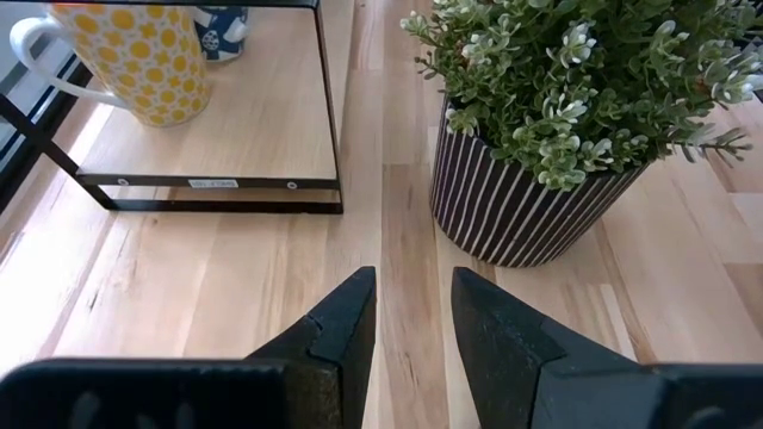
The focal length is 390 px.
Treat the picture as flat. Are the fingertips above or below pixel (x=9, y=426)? above
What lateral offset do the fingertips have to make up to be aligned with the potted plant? right 7.6 centimetres
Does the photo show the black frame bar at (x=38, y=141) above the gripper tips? yes
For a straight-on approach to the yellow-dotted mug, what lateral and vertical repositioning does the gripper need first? left 17.9 centimetres / up 7.9 centimetres
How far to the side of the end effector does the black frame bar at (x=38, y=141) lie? left 25.0 centimetres
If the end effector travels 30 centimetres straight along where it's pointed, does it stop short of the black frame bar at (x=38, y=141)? no
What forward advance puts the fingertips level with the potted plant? 7.7 centimetres
